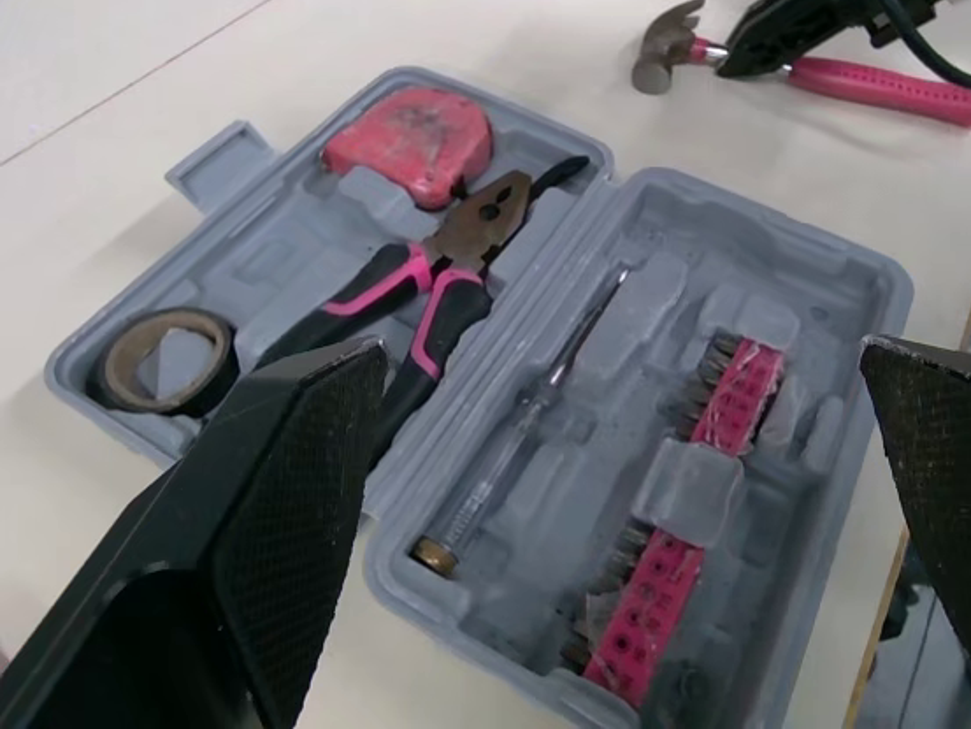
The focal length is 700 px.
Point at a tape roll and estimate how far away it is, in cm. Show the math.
Position in the image: (115, 387)
Opposite edges: (99, 356), (237, 365)
Size in the image = √((237 − 99)² + (365 − 356)²) = 138 px
Physical size ≈ 4.6 cm
Distance from the camera = focal length × physical size ÷ size in the image = 700 × 4.6 ÷ 138 = 23.3 cm
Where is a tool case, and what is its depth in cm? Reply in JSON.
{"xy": [715, 262], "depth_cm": 27.5}
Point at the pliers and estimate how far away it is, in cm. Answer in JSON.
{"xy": [446, 264], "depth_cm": 26.5}
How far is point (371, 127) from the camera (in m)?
0.296
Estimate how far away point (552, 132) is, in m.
0.301
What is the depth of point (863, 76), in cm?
34.9
